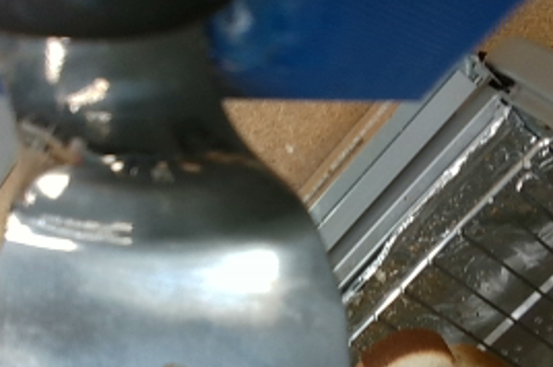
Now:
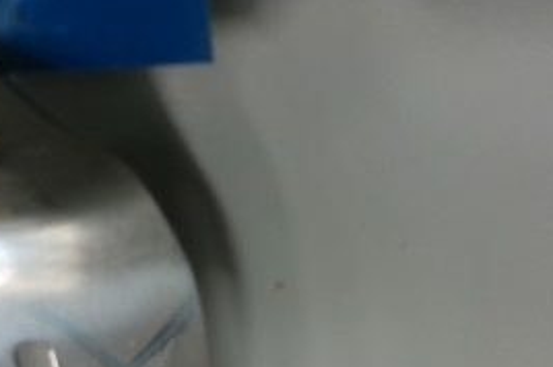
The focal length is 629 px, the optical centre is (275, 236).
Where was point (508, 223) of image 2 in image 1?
out of view
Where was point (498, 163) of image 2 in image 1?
out of view
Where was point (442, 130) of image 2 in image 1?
out of view
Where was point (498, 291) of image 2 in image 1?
out of view
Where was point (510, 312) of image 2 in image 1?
out of view
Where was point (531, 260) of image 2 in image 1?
out of view
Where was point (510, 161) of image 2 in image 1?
out of view
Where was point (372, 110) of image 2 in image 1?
out of view
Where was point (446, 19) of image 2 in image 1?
out of view
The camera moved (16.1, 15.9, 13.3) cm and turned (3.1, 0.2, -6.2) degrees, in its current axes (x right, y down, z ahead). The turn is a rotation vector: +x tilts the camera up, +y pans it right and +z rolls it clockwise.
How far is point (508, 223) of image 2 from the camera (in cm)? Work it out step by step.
Same point in image 1: out of view, so can't triangulate
Estimated depth ≈ 9.5 cm
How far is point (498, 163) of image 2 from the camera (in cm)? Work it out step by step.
Same point in image 1: out of view, so can't triangulate
Estimated depth ≈ 9.0 cm
